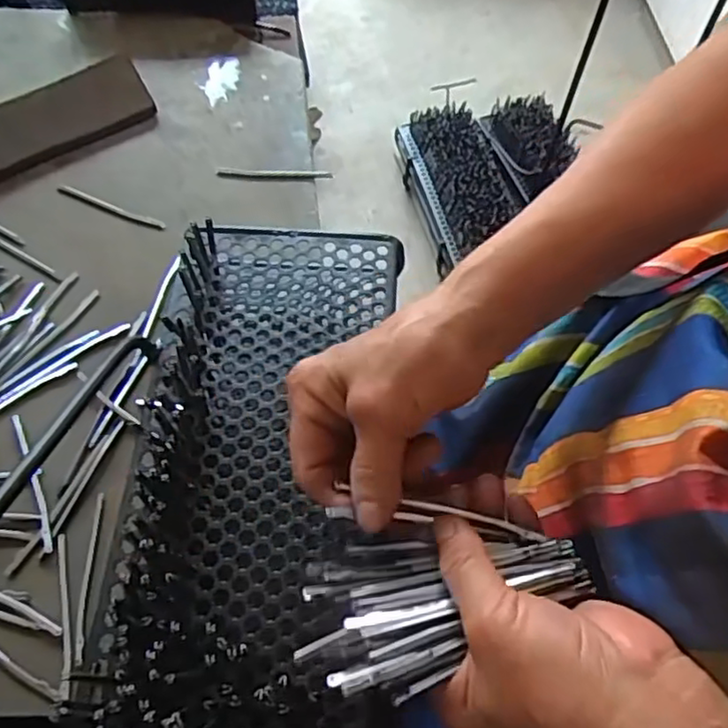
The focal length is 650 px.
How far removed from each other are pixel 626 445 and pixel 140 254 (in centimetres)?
40.9

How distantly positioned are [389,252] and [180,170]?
250 millimetres

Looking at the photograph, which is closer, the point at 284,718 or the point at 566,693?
the point at 566,693

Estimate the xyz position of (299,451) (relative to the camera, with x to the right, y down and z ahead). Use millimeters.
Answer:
(-30, 41, 308)

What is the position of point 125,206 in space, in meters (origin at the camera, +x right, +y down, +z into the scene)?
(-0.205, -0.135, 0.558)

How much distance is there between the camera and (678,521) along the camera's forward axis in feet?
0.821

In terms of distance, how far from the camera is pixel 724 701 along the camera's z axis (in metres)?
0.234

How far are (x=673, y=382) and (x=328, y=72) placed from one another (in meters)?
1.298

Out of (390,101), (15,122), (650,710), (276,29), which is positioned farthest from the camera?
(390,101)

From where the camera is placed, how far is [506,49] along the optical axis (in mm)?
1407

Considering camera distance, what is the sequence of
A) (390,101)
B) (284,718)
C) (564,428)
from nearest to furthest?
(284,718), (564,428), (390,101)

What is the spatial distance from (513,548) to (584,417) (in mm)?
92

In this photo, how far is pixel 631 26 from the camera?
1.502 metres

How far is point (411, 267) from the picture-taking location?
46.33 inches

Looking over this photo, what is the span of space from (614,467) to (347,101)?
1214 millimetres

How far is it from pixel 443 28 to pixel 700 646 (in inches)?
57.39

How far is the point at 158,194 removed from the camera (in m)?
0.566

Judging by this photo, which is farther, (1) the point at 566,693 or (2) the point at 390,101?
(2) the point at 390,101

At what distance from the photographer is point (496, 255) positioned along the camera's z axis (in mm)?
303

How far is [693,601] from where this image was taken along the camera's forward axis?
0.801 ft

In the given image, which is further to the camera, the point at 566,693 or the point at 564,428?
the point at 564,428

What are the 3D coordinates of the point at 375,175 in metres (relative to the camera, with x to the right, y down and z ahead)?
(0.022, -0.369, 1.270)

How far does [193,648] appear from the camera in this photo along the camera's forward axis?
0.316 meters
